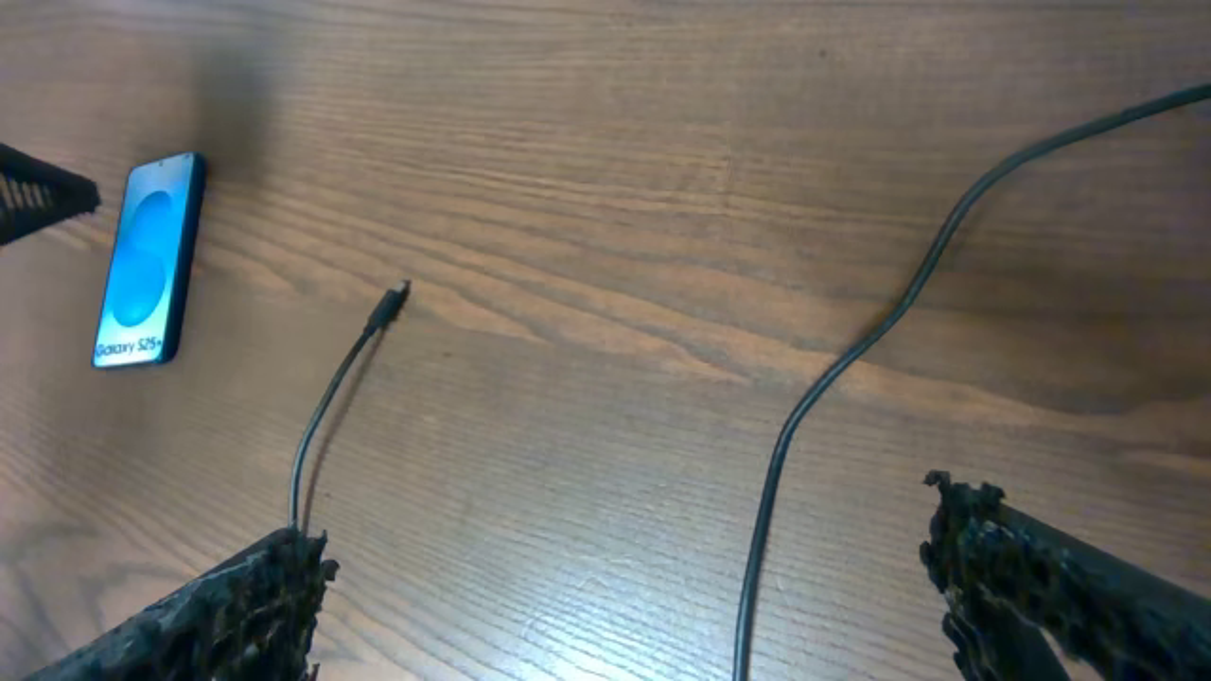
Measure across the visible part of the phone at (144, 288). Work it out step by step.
Actual size ≈ 15.0 cm
Endpoints: (133, 363), (165, 160)
Size in the image = √((165 − 133)² + (363 − 160)²) = 206 px
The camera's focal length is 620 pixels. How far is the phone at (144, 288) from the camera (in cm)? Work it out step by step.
Distance = focal length × actual size / size in the image = 620 × 15.0 / 206 = 45.1 cm
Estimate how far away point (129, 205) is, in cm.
44.7
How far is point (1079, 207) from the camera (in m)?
0.246
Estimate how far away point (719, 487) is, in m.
0.270
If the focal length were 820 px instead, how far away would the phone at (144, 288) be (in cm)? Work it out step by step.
Distance = focal length × actual size / size in the image = 820 × 15.0 / 206 = 59.7 cm
